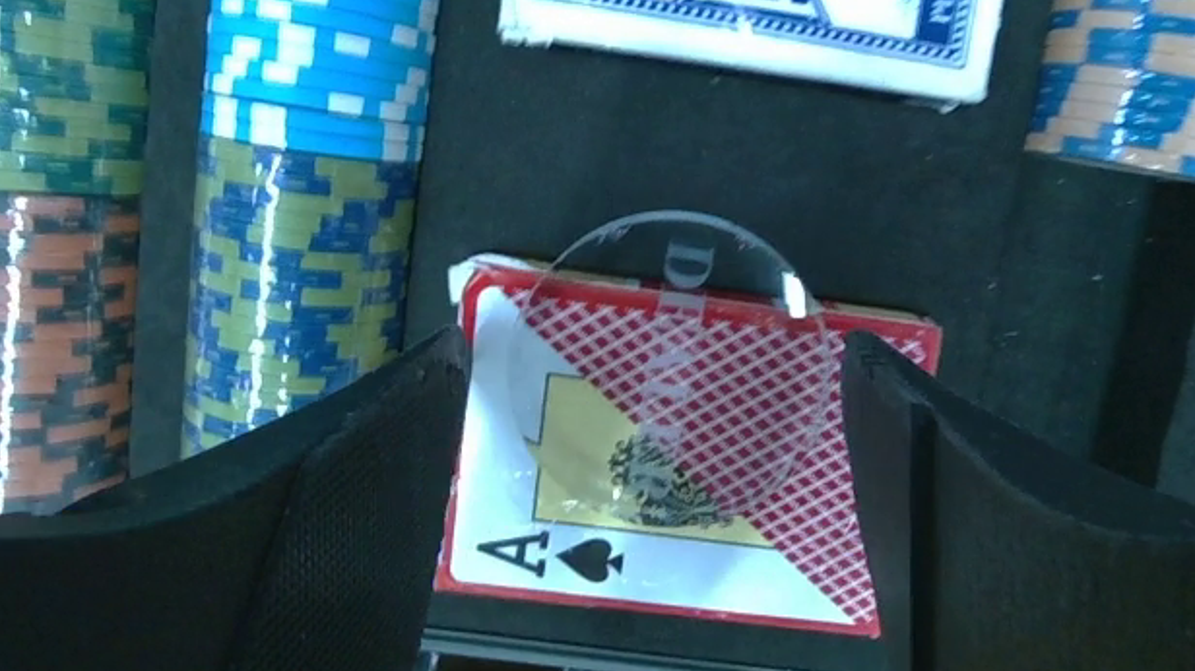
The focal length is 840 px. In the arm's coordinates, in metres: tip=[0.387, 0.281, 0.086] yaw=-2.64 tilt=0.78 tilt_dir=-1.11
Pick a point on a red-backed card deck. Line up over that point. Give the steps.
Red-backed card deck: at (757, 571)
Spot straight below the gripper: (657, 347)
Offset right in the image ≈ 0.020 m
Offset up in the image ≈ -0.045 m
Image right, in the arm's axes = (cos(yaw), sin(yaw)) = (cos(-2.64), sin(-2.64)) = (-0.877, -0.481)
Image up, in the arm's axes = (-sin(yaw), cos(yaw)) = (0.481, -0.877)
Move = offset right * image right + offset up * image up = 0.020 * (-0.877, -0.481) + (-0.045) * (0.481, -0.877) = (-0.039, 0.030) m
Goal = tip + move = (0.387, 0.281) + (-0.039, 0.030) = (0.348, 0.311) m
Length of the move = sqrt((-0.039)^2 + 0.030^2) = 0.049 m
Lined up to begin with (within 0.02 m)? 0.049 >= 0.02, so no
